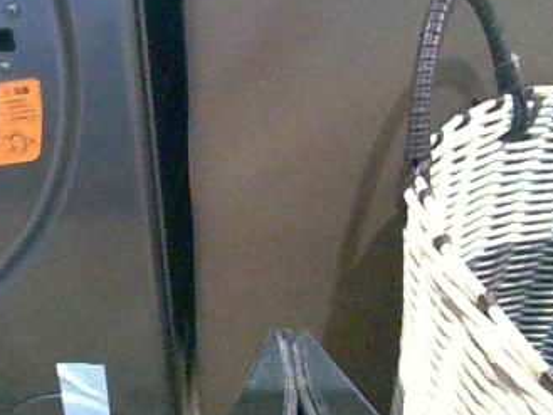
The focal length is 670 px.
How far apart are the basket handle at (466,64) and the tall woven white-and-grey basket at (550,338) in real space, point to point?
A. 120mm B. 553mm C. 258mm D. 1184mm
C.
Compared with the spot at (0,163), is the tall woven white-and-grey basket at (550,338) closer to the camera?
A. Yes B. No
B.
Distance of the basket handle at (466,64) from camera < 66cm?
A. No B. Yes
B.
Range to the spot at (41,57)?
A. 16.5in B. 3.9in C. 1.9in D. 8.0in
A.
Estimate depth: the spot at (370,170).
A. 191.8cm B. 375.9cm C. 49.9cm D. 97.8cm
C.
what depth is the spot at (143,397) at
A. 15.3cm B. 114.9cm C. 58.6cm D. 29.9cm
C.
